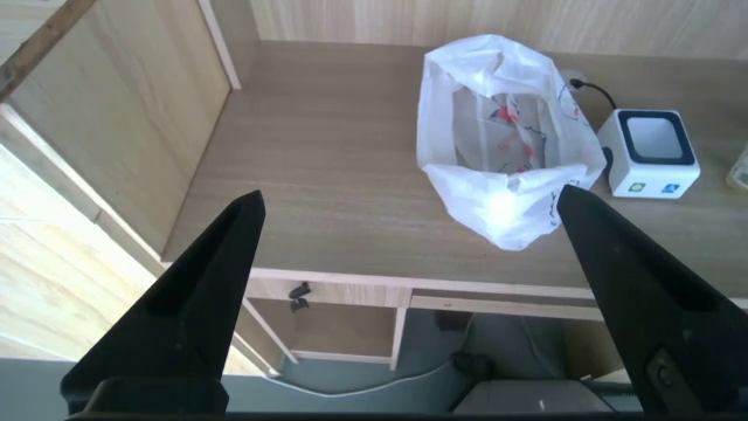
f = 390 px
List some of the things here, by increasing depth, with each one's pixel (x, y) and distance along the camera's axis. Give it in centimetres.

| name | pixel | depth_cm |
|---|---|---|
| white square electronic device | [651, 152] | 51.4 |
| small black clip | [297, 303] | 54.1 |
| white plastic bag | [500, 132] | 60.1 |

